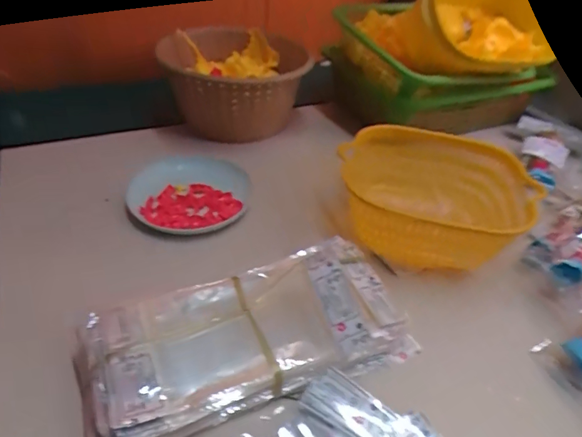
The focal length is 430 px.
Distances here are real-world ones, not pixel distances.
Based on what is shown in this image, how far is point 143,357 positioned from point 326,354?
13.9 cm

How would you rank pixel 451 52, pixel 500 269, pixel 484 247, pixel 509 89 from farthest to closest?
pixel 509 89, pixel 451 52, pixel 500 269, pixel 484 247

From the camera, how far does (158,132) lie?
60.0 centimetres

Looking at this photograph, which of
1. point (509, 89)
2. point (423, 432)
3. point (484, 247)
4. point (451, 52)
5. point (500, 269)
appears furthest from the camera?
point (509, 89)

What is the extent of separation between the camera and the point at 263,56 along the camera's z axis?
0.651 meters

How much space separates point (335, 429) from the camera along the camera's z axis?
1.048 ft

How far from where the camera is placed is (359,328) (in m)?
0.340

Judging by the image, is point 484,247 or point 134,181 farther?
point 134,181

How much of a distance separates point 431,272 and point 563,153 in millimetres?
317

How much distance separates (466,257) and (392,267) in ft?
0.240

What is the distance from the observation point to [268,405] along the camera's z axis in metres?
0.332

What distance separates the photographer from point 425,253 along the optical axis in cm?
42.7

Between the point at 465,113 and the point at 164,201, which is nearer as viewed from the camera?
the point at 164,201

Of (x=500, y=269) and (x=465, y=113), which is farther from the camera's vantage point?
(x=465, y=113)

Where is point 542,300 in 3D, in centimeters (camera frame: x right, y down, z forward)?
(26.0, 8.5, 44.2)

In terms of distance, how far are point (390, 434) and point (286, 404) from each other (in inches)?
3.15

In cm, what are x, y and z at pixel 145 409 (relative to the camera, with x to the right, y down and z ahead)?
(-9.9, 12.9, 28.9)

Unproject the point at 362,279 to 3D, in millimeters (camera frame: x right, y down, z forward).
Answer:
(66, 57, 396)

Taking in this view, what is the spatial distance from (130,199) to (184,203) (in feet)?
0.544

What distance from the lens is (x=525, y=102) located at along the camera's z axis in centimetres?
69.1

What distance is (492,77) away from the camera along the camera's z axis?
0.625m

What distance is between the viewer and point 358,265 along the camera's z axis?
1.341ft
